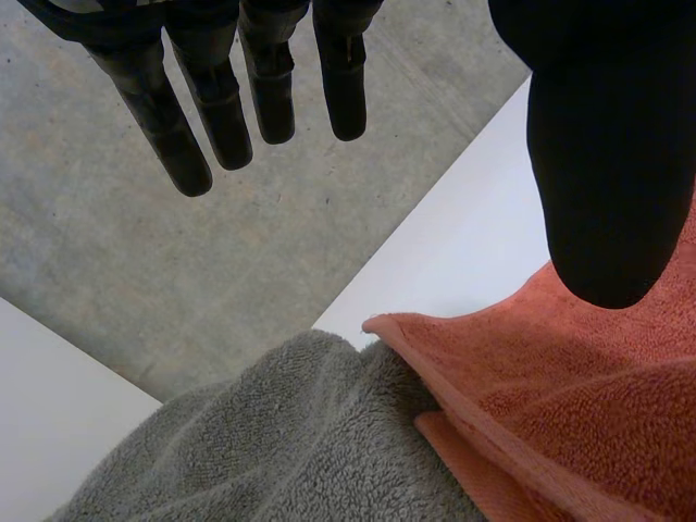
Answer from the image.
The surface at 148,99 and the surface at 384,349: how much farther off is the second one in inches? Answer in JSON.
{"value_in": 4.0}
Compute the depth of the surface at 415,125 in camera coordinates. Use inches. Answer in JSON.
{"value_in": 23.3}
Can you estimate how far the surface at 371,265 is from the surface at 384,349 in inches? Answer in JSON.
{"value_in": 15.3}
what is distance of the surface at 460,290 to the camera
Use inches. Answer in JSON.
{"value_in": 13.6}
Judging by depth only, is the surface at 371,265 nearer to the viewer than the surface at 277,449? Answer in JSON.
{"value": false}
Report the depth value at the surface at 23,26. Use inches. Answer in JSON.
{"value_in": 19.1}
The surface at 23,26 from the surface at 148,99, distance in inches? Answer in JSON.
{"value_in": 21.9}
